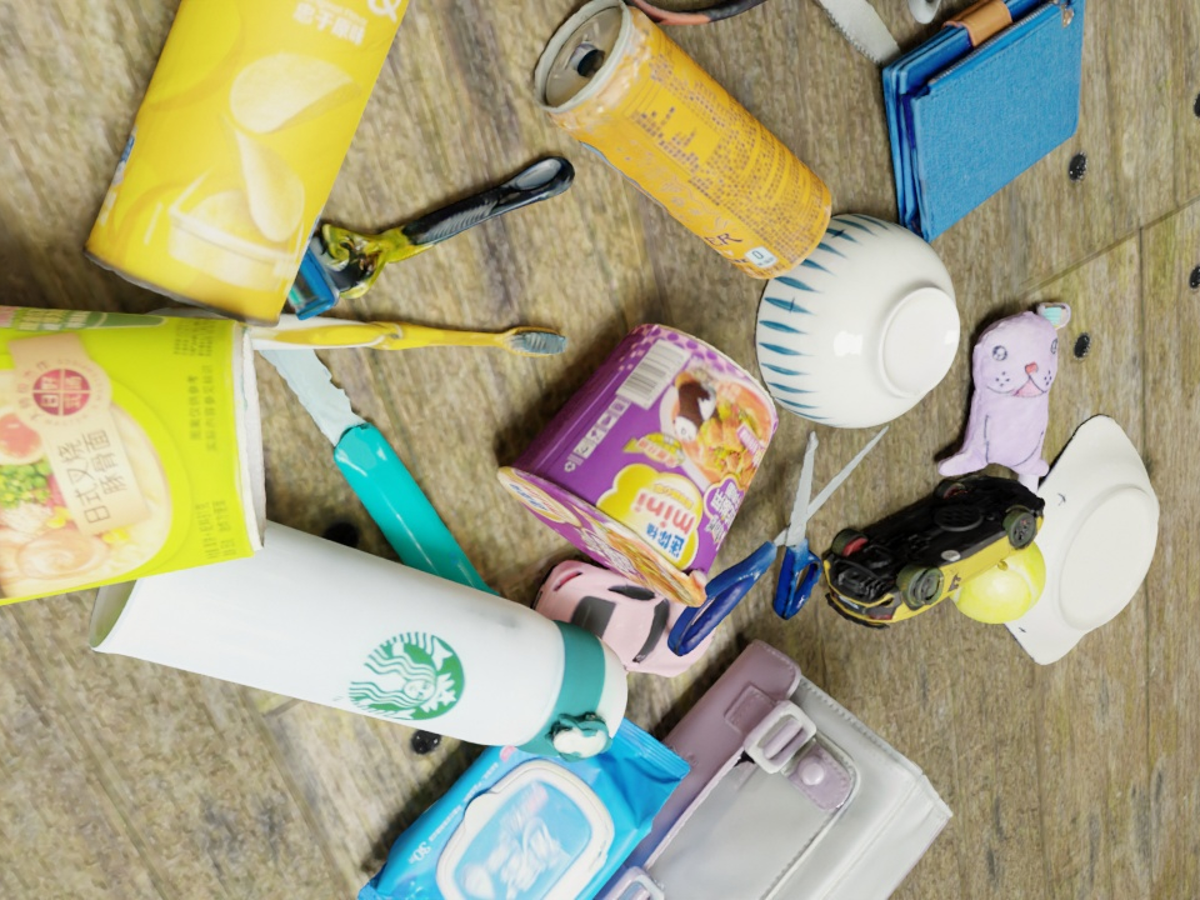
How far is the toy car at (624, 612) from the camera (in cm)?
60.4
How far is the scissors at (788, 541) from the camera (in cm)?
61.7
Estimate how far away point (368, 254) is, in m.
0.469
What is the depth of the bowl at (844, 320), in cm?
61.3
